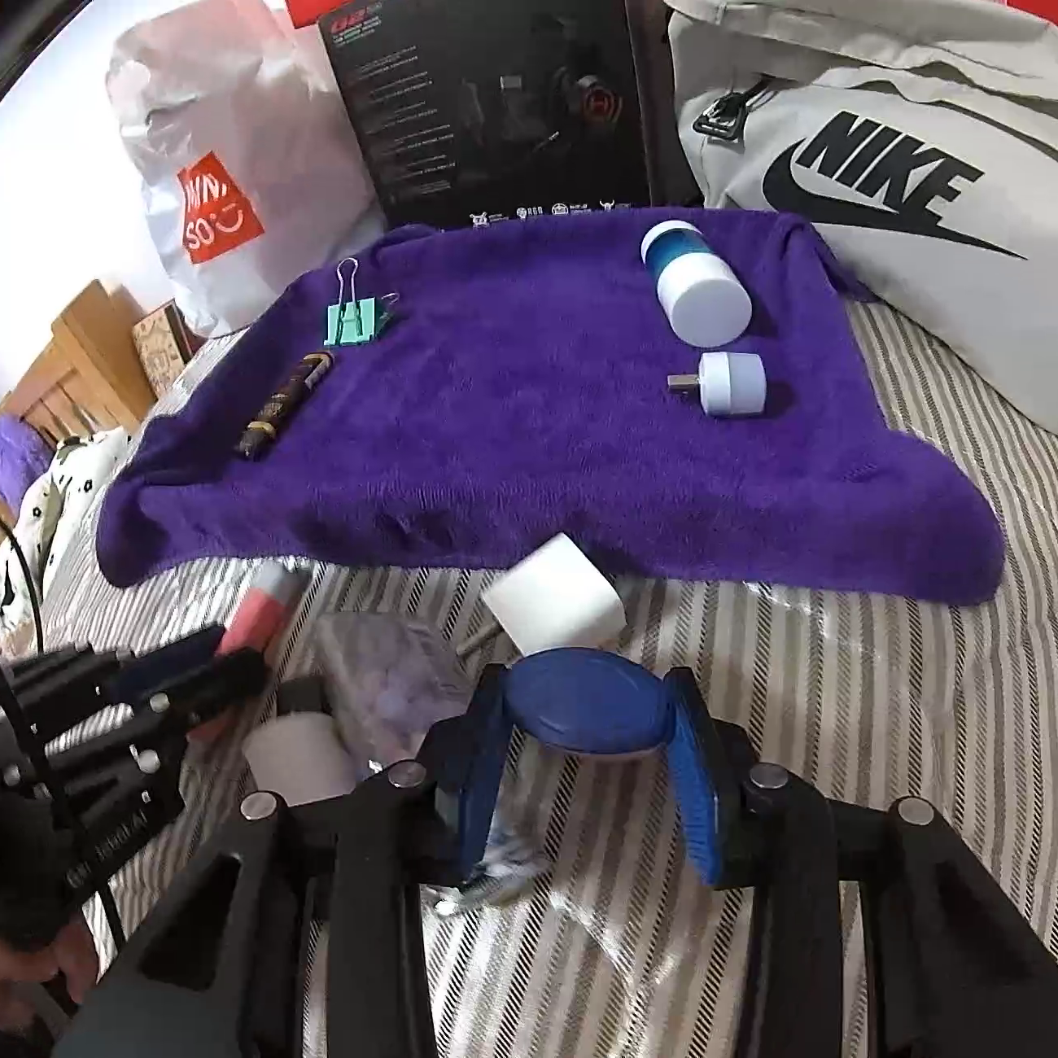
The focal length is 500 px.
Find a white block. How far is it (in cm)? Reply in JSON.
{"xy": [552, 604], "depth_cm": 12.5}
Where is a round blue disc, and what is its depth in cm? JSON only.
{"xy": [585, 698], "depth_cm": 10.3}
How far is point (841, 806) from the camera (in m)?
0.071
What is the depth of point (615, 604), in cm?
12.4
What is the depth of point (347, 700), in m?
0.108
